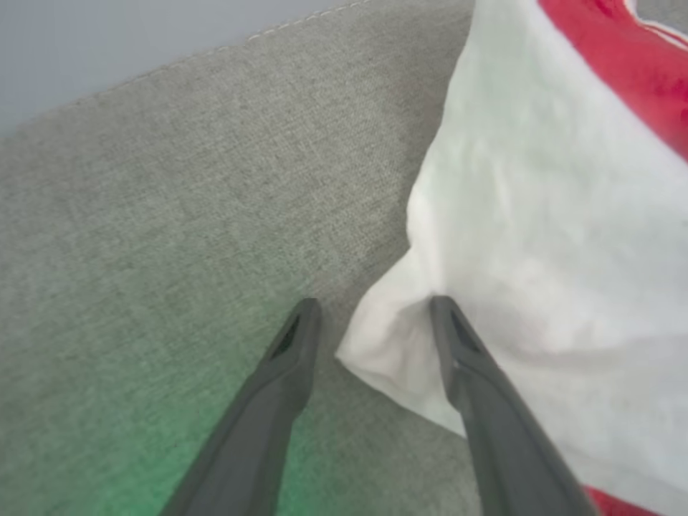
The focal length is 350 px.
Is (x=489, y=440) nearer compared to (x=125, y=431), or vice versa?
(x=489, y=440)

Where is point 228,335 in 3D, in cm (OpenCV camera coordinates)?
(-3.4, 2.3, 11.0)

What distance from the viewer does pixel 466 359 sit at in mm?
81

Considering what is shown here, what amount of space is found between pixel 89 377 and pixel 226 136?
0.084 metres

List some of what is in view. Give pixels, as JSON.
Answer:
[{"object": "white sleeve", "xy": [569, 251]}]

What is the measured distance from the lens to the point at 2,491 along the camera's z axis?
0.322ft

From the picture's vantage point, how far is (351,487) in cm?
10.0

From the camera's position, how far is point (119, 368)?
4.17 inches

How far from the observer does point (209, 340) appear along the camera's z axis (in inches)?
4.32

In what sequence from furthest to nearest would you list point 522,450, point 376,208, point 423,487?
point 376,208 → point 423,487 → point 522,450

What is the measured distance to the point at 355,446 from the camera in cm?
10.3

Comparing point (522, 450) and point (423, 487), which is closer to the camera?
point (522, 450)

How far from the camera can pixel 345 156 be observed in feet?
0.415

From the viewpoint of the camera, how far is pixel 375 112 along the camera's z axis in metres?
0.131

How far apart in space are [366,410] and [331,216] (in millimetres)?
62

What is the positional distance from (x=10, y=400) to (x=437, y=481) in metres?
0.122

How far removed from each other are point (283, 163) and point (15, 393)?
102mm

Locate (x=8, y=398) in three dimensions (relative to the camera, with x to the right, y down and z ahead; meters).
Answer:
(-0.093, 0.039, 0.105)
